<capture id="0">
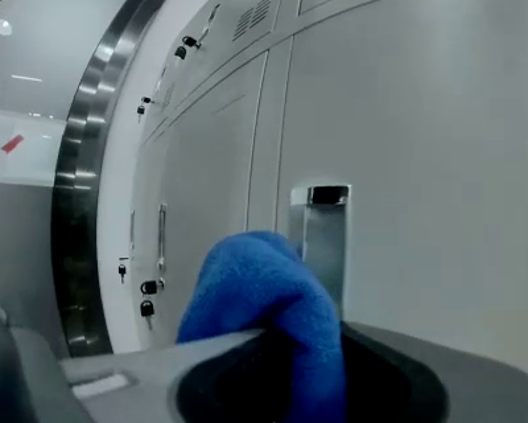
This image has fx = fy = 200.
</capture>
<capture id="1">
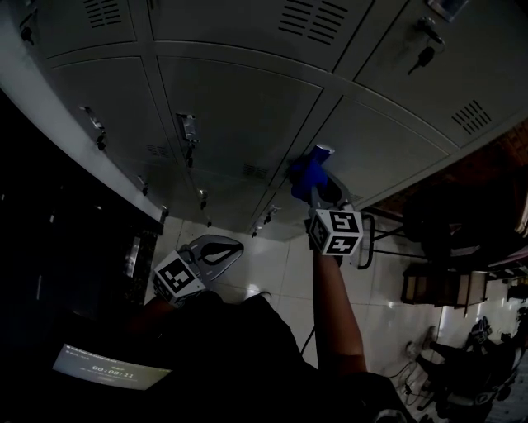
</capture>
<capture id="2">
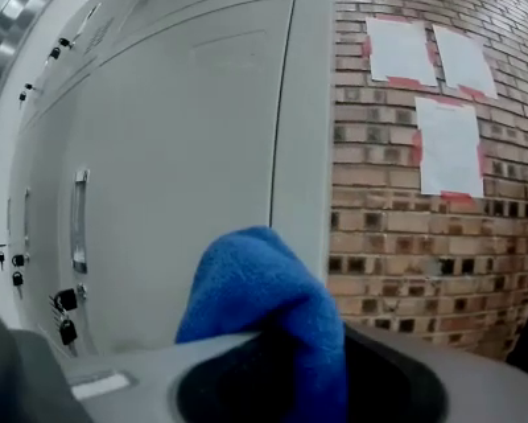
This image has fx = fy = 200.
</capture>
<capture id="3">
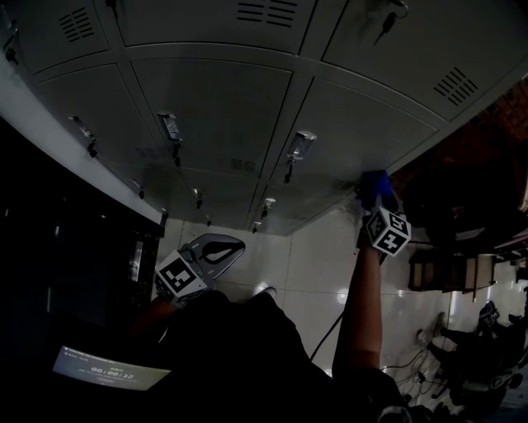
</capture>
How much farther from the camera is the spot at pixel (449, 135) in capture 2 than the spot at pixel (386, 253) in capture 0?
32.0 cm
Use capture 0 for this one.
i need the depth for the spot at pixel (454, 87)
Approx. 6.3 cm
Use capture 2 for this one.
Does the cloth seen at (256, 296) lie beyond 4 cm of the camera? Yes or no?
Yes
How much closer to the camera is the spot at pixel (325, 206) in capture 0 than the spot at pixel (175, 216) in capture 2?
3.1 cm
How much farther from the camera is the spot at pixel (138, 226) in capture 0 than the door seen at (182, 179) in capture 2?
34.3 cm
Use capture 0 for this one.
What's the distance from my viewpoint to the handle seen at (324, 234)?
Approx. 11.2 cm
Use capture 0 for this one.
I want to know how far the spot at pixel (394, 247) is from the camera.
Approx. 8.3 cm
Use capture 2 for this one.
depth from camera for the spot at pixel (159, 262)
Approx. 15.0 cm
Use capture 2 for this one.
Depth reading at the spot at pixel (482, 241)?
Approx. 35.6 cm
